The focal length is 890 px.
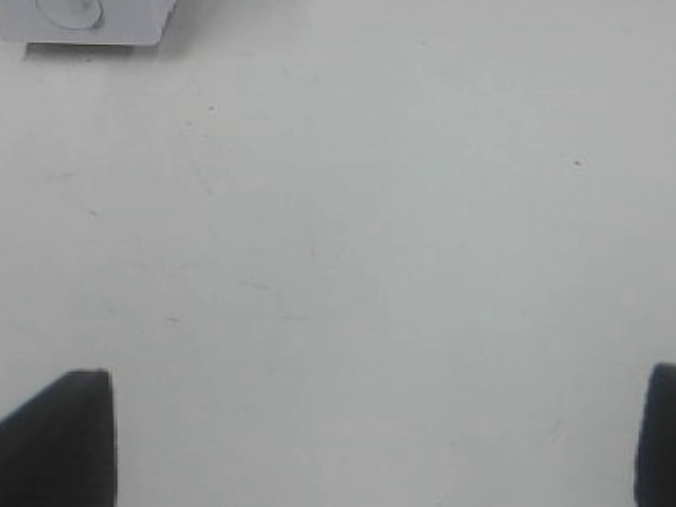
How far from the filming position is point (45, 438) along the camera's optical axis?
0.098 m

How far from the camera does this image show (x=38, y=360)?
41.1 cm

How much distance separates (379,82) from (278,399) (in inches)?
8.36

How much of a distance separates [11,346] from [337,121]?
0.205 m

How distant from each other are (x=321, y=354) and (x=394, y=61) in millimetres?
208

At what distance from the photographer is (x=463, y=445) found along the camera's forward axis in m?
0.378

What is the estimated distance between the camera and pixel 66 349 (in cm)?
41.4

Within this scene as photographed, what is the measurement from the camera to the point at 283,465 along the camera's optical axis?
37.6cm

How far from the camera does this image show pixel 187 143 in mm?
492

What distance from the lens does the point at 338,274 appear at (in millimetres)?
434

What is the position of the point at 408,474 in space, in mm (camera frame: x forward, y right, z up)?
(371, 29, -90)

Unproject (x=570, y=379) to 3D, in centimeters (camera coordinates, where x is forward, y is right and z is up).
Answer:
(39.6, 10.3, -5.6)

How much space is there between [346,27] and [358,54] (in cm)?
2.7

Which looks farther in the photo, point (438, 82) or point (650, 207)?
point (438, 82)

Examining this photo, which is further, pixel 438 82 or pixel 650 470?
pixel 438 82

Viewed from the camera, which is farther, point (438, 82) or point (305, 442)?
point (438, 82)

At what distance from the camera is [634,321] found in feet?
1.356

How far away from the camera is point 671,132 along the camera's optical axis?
1.607 feet

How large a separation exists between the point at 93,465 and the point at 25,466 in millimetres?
18

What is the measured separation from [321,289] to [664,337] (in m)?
0.162

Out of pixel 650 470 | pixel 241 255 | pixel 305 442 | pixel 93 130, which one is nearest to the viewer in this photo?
pixel 650 470

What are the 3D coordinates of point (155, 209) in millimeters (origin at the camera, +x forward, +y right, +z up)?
(463, -94, 23)

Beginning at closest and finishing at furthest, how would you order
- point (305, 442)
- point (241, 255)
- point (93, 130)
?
point (305, 442) → point (241, 255) → point (93, 130)
